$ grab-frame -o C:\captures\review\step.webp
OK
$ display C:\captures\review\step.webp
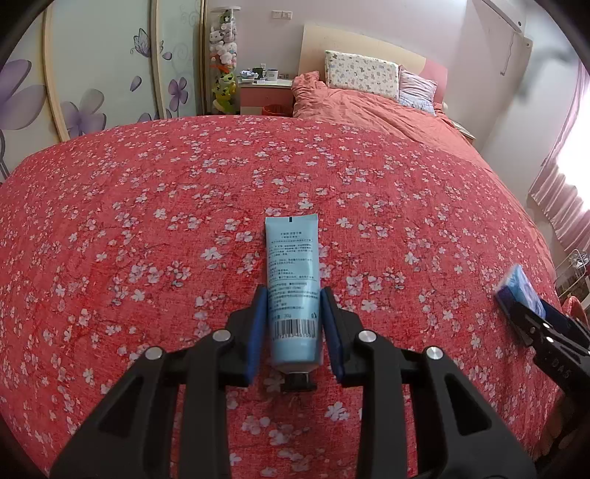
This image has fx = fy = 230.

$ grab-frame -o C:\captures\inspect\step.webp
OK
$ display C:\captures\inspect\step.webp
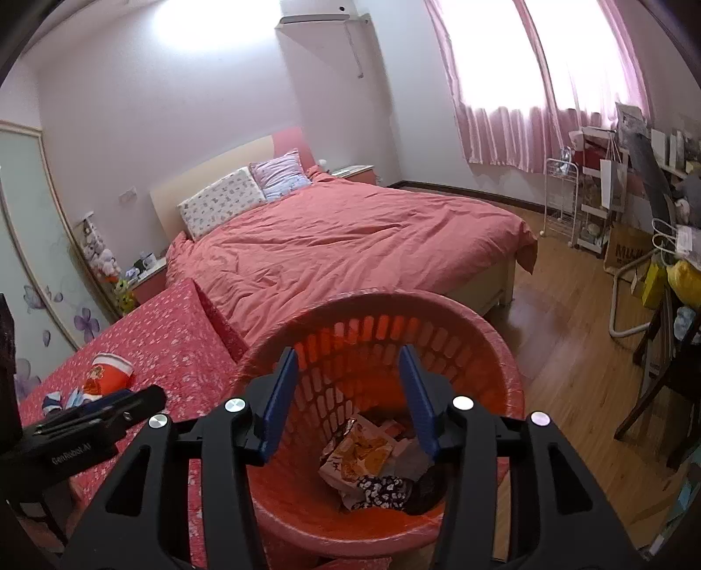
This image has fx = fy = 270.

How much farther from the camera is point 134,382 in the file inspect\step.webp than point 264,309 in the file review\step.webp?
15.8cm

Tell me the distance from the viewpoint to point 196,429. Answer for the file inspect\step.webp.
6.7cm

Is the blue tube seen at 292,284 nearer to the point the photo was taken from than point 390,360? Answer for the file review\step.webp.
no

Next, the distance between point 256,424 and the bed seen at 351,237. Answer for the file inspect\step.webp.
102.3cm

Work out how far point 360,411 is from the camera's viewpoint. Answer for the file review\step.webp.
9.1cm

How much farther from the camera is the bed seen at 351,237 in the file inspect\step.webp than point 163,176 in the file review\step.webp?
87.9cm

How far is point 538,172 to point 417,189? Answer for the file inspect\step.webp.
145.2cm

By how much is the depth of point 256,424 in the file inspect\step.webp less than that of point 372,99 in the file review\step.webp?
133.7cm

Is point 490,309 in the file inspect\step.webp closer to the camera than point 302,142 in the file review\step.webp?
no

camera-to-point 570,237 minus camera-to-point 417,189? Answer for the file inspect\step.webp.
-143.0cm

